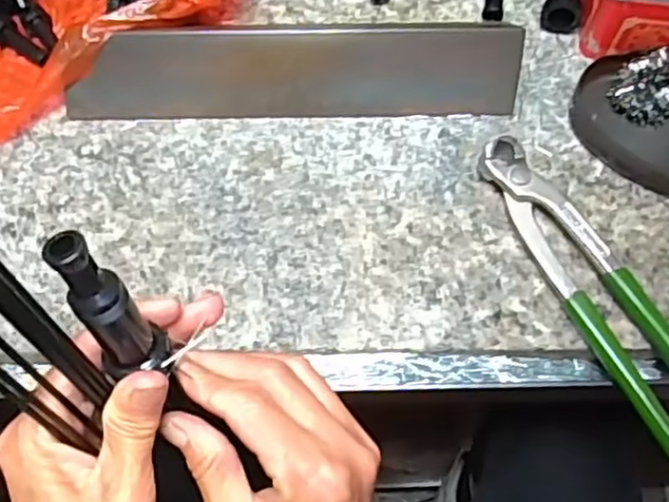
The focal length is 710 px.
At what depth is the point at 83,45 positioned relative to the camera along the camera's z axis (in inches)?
16.43

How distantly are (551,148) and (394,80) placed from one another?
0.334ft

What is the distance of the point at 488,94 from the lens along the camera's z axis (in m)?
0.44

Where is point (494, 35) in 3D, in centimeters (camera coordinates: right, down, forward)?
(9.3, -12.4, 42.8)

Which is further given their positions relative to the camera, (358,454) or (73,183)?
(73,183)

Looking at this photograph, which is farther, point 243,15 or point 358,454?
point 243,15

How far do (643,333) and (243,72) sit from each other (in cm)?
26.8

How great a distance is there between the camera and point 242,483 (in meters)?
0.27

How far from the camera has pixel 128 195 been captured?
41.7 centimetres

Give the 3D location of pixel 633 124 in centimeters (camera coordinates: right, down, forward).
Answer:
(17.8, -7.5, 43.8)

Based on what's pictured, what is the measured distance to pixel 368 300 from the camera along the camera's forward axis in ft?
1.29

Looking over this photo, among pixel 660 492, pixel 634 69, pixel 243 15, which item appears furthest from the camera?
pixel 660 492

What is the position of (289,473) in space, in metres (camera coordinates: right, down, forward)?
(-0.016, 0.080, 0.251)

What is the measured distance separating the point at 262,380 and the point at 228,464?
36 mm

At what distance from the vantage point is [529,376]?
0.39m

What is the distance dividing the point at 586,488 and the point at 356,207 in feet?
0.91

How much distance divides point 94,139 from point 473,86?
0.23 metres

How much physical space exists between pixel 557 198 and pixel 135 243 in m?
0.24

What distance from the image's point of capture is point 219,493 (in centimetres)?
26.9

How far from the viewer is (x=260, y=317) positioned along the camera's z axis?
389mm

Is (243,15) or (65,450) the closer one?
(65,450)

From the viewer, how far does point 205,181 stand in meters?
0.42

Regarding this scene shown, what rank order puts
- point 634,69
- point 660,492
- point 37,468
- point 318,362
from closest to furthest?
point 37,468
point 318,362
point 634,69
point 660,492
